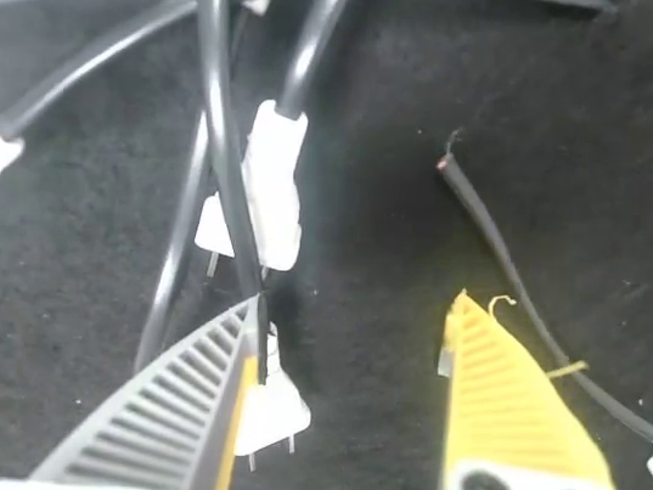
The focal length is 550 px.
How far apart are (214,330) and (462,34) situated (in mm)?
78

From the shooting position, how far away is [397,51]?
0.113m

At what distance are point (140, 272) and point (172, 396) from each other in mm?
52

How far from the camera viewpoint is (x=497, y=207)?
0.437ft

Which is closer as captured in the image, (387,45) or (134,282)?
(387,45)

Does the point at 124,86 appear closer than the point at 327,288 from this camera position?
Yes

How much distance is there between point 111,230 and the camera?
13.1cm

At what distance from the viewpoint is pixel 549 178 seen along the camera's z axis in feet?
0.426

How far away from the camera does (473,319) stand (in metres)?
0.119

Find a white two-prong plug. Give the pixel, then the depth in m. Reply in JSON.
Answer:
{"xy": [260, 189], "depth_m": 0.116}

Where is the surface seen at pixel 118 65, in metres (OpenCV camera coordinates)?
(-0.042, -0.037, 0.112)

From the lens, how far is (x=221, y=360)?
10.4 cm

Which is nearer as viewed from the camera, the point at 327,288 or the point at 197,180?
the point at 197,180

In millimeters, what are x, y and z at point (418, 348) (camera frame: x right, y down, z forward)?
(26, 29, 155)

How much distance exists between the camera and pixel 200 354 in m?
0.105

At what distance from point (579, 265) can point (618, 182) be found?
0.077 feet

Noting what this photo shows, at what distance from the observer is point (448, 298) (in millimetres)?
146

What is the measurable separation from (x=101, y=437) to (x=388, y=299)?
0.264 ft
